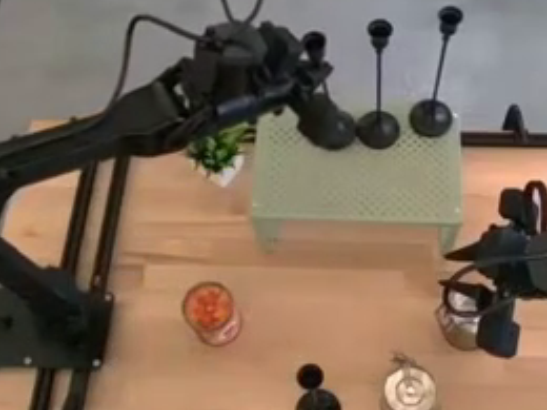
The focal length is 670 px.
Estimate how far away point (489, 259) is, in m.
0.69
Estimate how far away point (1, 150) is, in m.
0.68
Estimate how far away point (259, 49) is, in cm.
79.4
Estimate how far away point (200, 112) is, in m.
0.73
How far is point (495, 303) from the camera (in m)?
0.75
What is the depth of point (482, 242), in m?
0.70
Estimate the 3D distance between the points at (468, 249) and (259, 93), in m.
0.31
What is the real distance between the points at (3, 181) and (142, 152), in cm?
14.3
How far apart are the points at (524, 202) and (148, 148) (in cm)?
42.4
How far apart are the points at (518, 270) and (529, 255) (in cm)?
2.3
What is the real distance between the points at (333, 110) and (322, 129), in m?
0.03
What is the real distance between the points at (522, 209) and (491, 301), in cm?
11.0
